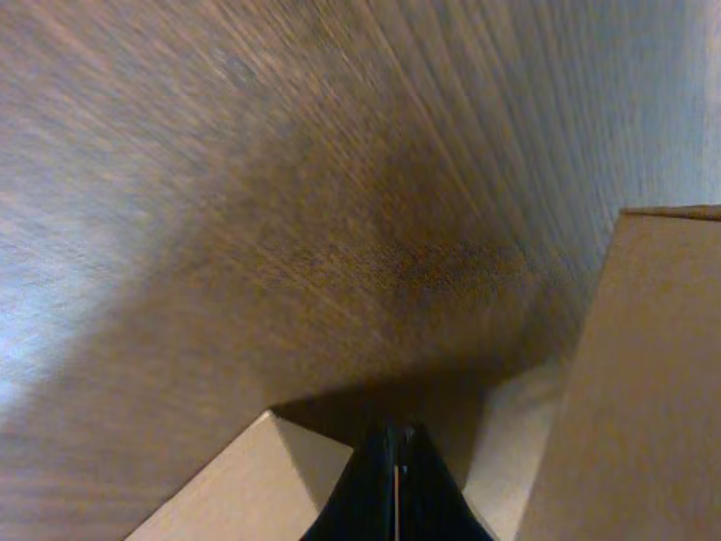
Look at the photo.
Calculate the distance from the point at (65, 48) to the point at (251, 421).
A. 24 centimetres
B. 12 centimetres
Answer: B
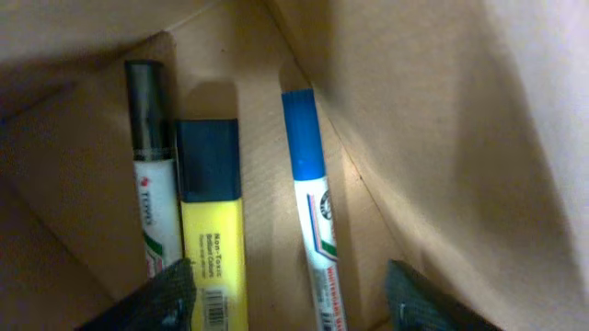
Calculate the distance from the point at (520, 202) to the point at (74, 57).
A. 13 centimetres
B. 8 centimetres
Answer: A
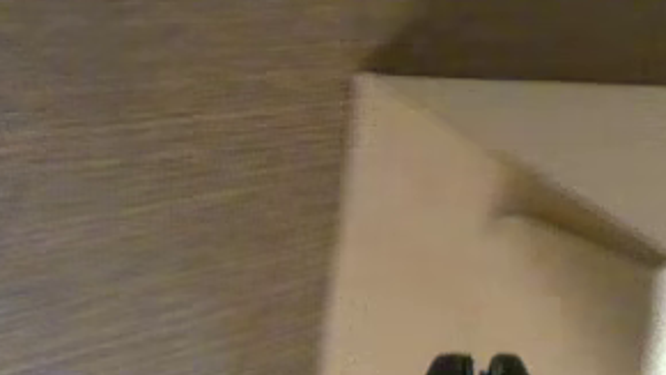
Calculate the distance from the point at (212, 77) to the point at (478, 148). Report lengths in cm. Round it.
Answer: 6 centimetres
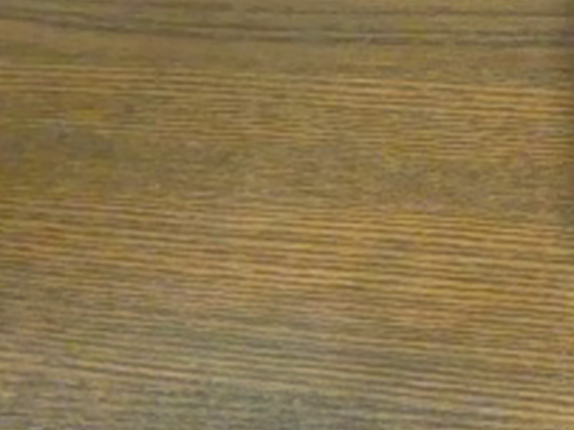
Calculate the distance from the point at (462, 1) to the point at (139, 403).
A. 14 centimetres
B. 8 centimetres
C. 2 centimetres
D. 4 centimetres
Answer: A
